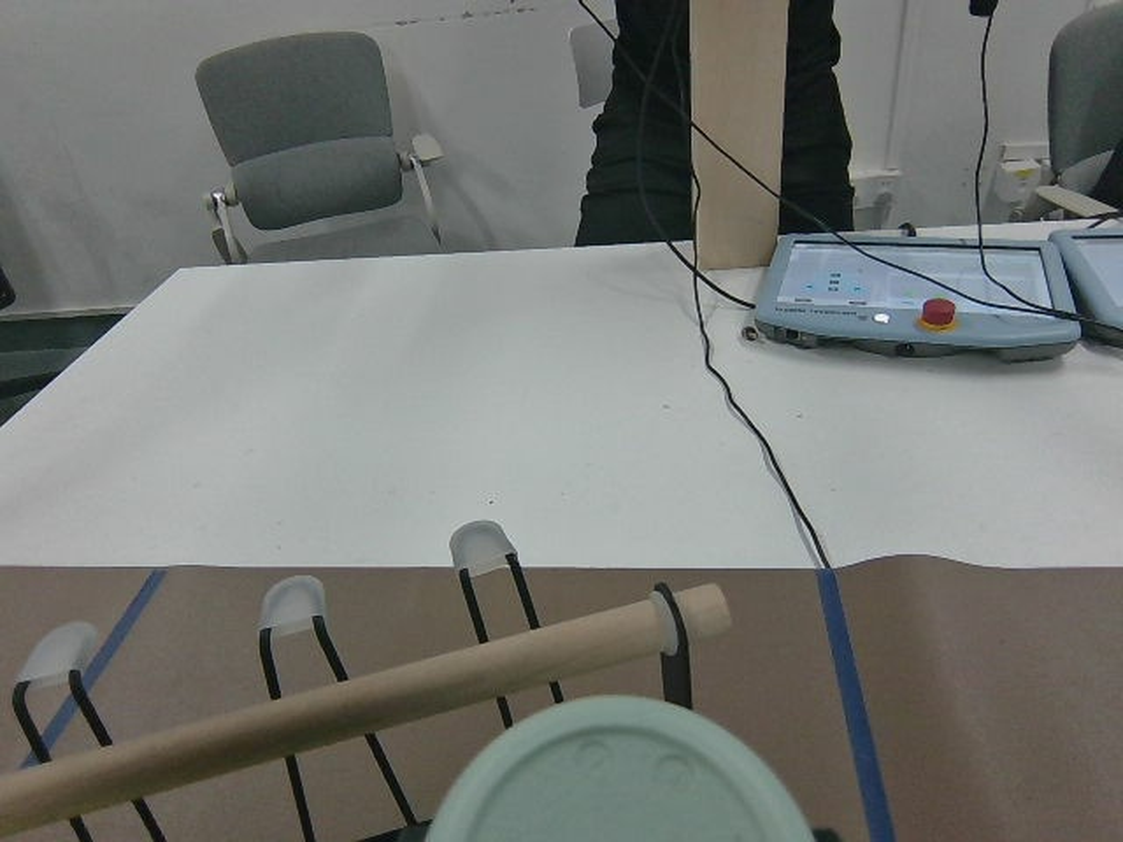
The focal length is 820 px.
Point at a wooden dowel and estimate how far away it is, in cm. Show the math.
Position in the image: (213, 746)
Opposite edges: (321, 688), (335, 740)
Apparent size = √((335 − 321)² + (740 − 688)²) = 54 px
Physical size ≈ 1.3 cm
Depth = focal length × physical size ÷ apparent size = 820 × 1.3 ÷ 54 = 19.7 cm
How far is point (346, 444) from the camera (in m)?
0.785
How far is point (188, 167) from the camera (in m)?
2.356
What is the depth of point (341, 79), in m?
2.033
